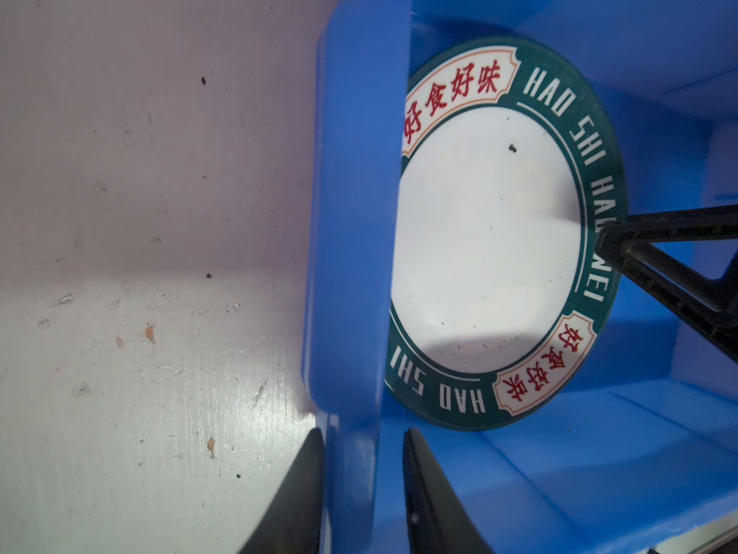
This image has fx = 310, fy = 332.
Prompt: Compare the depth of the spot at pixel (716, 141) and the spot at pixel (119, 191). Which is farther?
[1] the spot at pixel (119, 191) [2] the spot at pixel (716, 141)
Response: 2

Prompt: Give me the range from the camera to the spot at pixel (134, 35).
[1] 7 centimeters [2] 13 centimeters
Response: 2

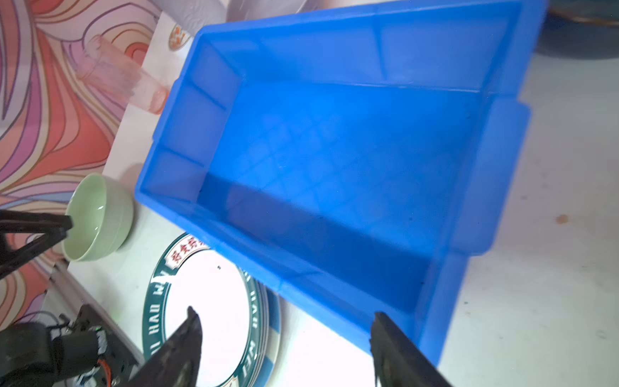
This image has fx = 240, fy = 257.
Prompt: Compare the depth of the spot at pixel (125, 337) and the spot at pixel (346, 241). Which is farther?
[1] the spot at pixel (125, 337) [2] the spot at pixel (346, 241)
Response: 1

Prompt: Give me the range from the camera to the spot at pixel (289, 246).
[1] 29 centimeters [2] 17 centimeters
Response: 1

